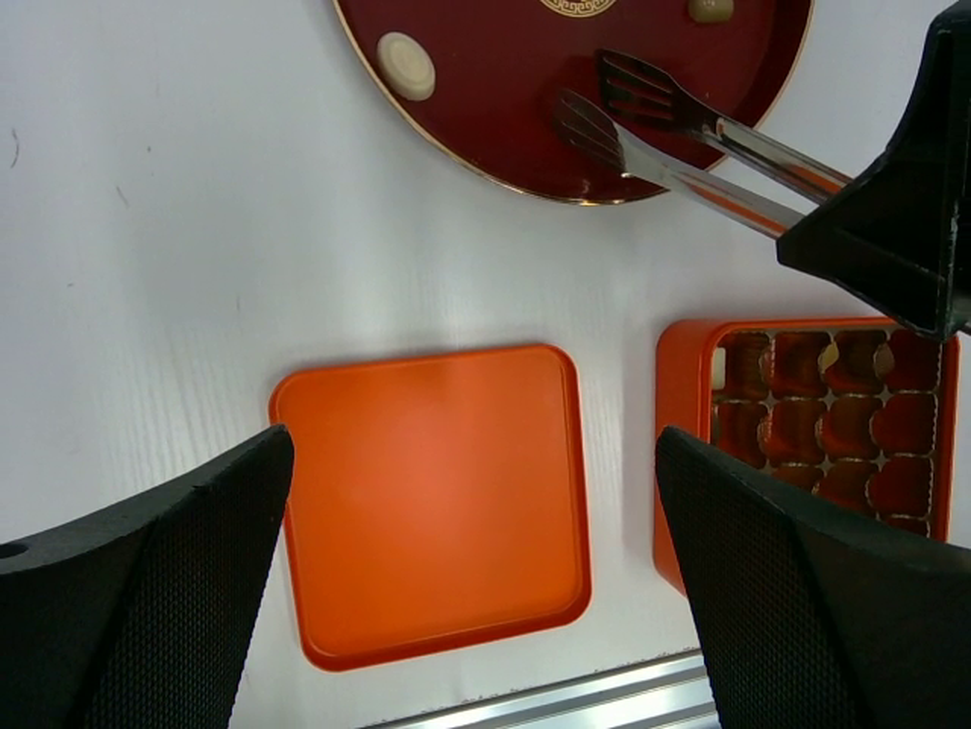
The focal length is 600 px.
Tell me if the orange lid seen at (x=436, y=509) is up or down from the red plate seen at (x=504, y=53) in this photo.
Answer: Down
From the orange lid, is the gripper toward the left or right edge of the image?
Answer: Right
Which lateral direction increases the gripper's distance from the red plate seen at (x=504, y=53)?
Answer: Left
gripper goes 60 cm forward, fingertips past the red plate seen at (x=504, y=53)? (Y/N)
Answer: Y
